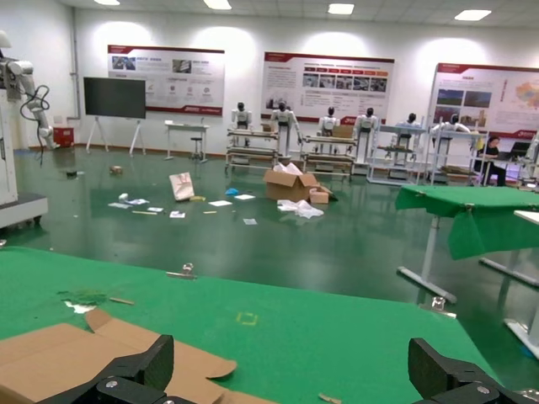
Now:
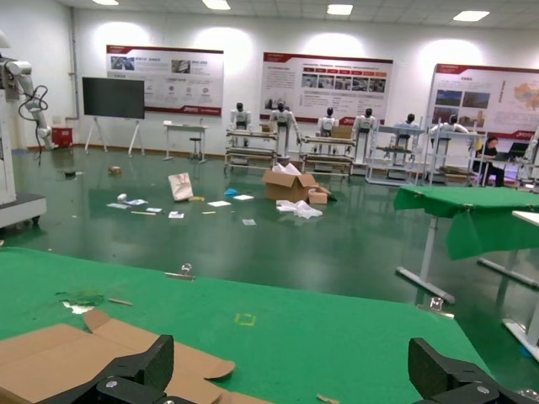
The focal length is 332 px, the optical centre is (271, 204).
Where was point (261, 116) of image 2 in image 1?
[262, 116]
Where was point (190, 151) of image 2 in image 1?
[191, 151]
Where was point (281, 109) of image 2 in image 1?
[282, 109]
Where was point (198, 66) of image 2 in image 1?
[199, 65]
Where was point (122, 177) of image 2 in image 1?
[123, 176]
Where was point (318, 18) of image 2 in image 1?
[319, 17]
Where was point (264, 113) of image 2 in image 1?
[265, 112]
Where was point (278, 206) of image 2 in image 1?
[279, 206]
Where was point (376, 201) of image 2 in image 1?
[377, 201]
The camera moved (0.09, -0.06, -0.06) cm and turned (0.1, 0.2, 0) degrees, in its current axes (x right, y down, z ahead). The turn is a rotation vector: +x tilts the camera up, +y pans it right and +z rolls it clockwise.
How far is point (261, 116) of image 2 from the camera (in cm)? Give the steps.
Match in image 1: (262, 116)
Lens distortion: small
Without the rotation = (262, 116) rotated by (-0.1, -0.2, 0) degrees = (261, 117)
Parallax in y = 117 - 116 = 1 px, too small to triangulate
Estimated depth: about 723.8 cm
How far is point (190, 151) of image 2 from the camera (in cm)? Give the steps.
Match in image 1: (191, 151)
Lens distortion: small
Without the rotation = (191, 151) rotated by (-0.1, -0.2, 0) degrees = (190, 152)
Parallax in y = 152 - 151 = 1 px, too small to triangulate
Estimated depth: about 773.9 cm
